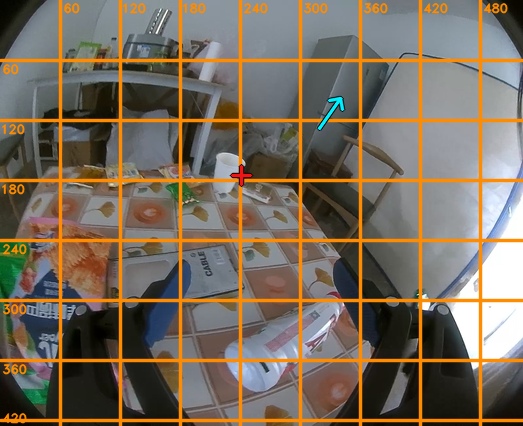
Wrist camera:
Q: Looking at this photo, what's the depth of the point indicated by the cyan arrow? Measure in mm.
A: Around 1531 millimetres.
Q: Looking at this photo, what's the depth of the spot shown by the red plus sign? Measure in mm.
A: Around 1333 millimetres.
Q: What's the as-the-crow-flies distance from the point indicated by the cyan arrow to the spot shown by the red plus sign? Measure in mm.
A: Around 1160 millimetres.
